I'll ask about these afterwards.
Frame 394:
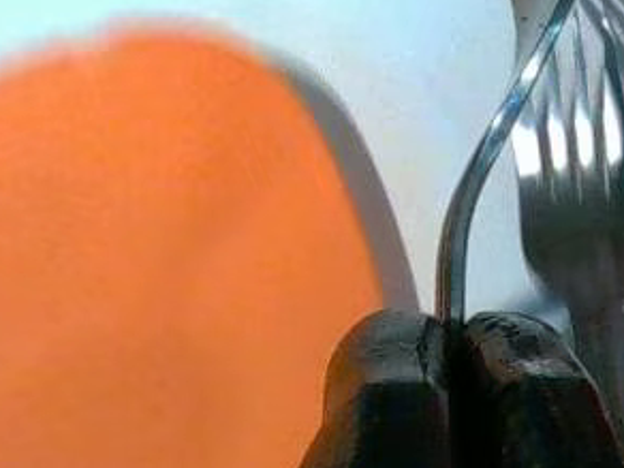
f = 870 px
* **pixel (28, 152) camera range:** 8.9 inches
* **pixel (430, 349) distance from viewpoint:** 3.4 inches
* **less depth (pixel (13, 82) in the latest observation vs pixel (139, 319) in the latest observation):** pixel (139, 319) in the latest observation
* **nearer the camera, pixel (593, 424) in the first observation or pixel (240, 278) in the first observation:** pixel (593, 424) in the first observation
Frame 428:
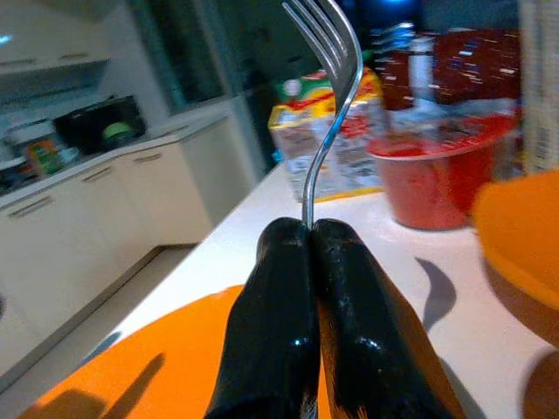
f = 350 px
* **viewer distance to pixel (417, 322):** 2.6 inches
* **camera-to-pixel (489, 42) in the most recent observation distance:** 13.9 inches
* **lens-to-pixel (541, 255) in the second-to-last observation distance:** 7.1 inches
